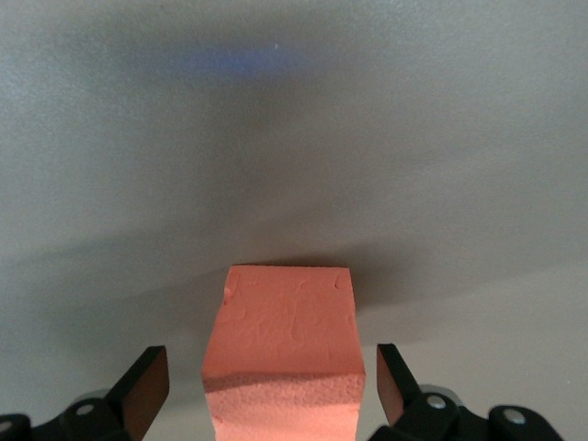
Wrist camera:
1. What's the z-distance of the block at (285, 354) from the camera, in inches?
5.1 inches
